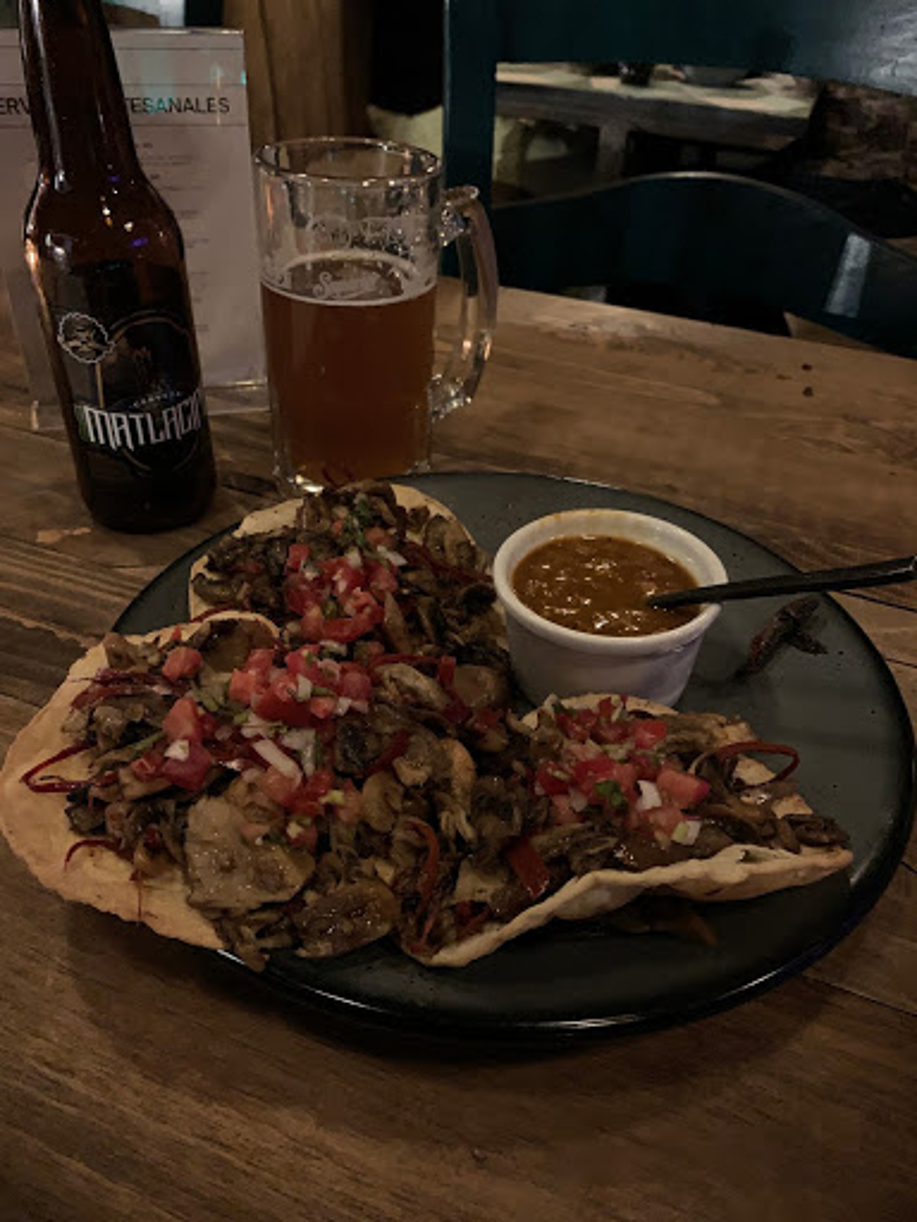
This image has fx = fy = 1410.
> How far apart, point to point, are the beer mug located at (x=364, y=304) and the surface at (x=741, y=373) in mm? No need to be exact. Answer in JSON.
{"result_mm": 250}
> Is the beer mug located at (x=364, y=304) nearer to the camera than the white ramekin, or the other way round? Answer in JSON.
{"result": "white ramekin"}
> Let me know the depth of the mug handle located at (x=471, y=299). In mm, please. No need to be exact. Answer in JSON.
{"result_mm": 638}
> Is the surface at (x=741, y=373) more in the foreground than the sliced mushroom located at (x=237, y=860)? Answer in JSON.
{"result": false}
> Depth to the surface at (x=789, y=373), please. In mm, please. No need to be exact. Answer in JSON.
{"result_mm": 736}
> Camera-to-surface at (x=626, y=616) range in mm? No need to be exact. Answer in JSON.
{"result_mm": 514}
